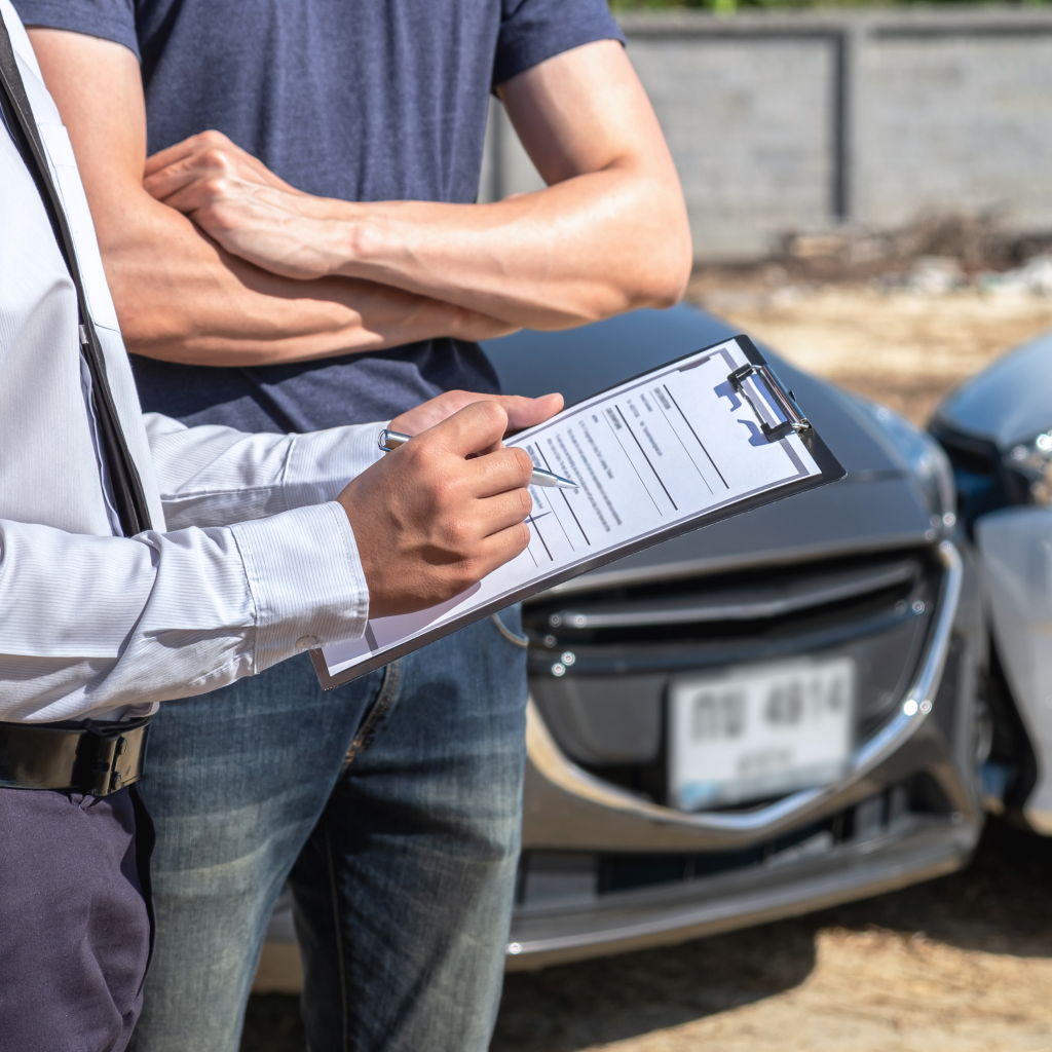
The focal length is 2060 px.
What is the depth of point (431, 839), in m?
1.51
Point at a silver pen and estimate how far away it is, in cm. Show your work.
Pixel: (535, 478)
Opposite edges: (380, 436), (575, 486)
Apparent span = sqrt((575 - 380)^2 + (486 - 436)^2) = 201 px
Real span ≈ 13.3 cm
Distance = focal length * real span / apparent span = 2060 * 13.3 / 201 = 136.3 cm
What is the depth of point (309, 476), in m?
1.43
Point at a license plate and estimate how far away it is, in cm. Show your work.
Pixel: (758, 731)
Opposite edges: (670, 760), (853, 700)
Apparent span = sqrt((853 - 670)^2 + (760 - 700)^2) = 193 px
Real span ≈ 20.2 cm
Distance = focal length * real span / apparent span = 2060 * 20.2 / 193 = 215.6 cm
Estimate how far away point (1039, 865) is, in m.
2.79
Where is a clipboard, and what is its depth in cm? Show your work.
Pixel: (626, 457)
Opposite edges: (318, 672), (786, 390)
Apparent span = sqrt((786 - 318)^2 + (672 - 390)^2) = 546 px
Real span ≈ 35.4 cm
Distance = focal length * real span / apparent span = 2060 * 35.4 / 546 = 133.6 cm
